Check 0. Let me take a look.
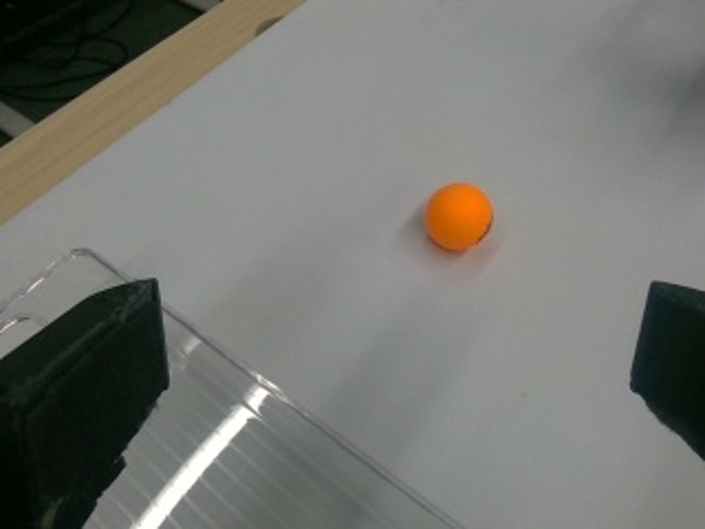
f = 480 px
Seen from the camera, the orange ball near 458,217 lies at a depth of 27.6 centimeters.
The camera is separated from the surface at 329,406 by 25.6 centimeters.
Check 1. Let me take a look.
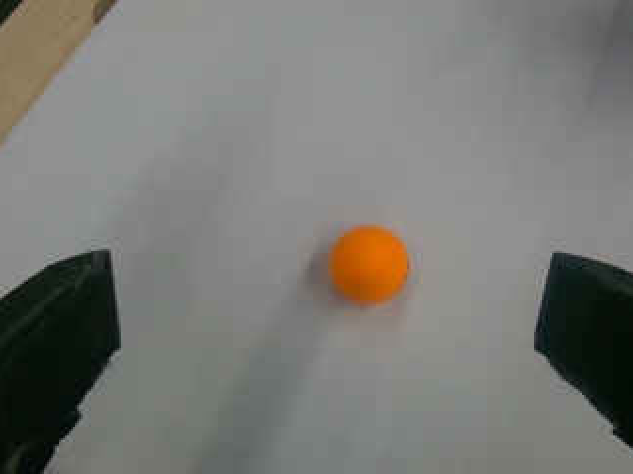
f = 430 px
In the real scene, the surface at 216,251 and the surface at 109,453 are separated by 11.9 centimeters, point to point.
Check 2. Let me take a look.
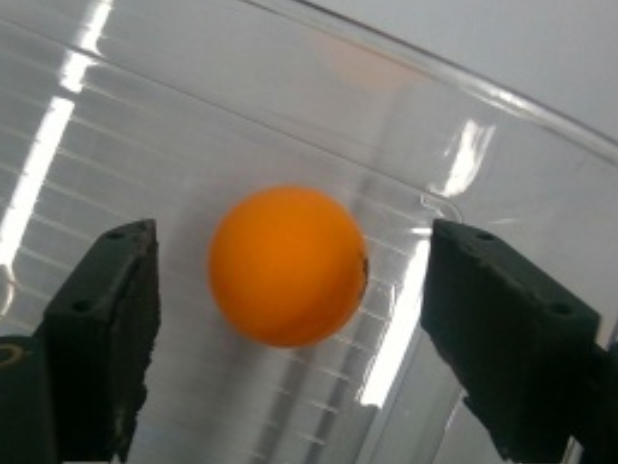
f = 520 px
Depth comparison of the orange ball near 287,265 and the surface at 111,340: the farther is the orange ball near 287,265.
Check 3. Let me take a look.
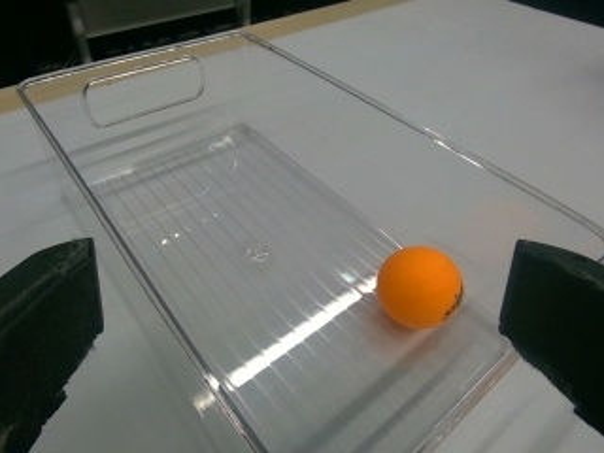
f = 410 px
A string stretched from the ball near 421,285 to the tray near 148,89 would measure 32.2 centimeters.
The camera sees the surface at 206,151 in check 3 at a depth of 31.9 centimeters.
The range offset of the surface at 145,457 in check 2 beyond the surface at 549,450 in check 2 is 7.9 centimeters.
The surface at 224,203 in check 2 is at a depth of 15.9 centimeters.
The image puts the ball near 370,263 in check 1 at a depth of 21.2 centimeters.
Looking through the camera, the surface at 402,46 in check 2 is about 16.7 centimeters away.
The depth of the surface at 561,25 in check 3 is 59.6 centimeters.
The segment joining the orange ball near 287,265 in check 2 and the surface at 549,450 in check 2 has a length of 6.1 centimeters.
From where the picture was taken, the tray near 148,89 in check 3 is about 38.4 centimeters away.
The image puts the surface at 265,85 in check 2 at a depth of 16.1 centimeters.
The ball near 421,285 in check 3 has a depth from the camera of 19.4 centimeters.
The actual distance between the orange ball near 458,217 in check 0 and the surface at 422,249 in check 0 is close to 4.0 centimeters.
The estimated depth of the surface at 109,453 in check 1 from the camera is 21.1 centimeters.
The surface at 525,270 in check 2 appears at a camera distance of 8.6 centimeters.
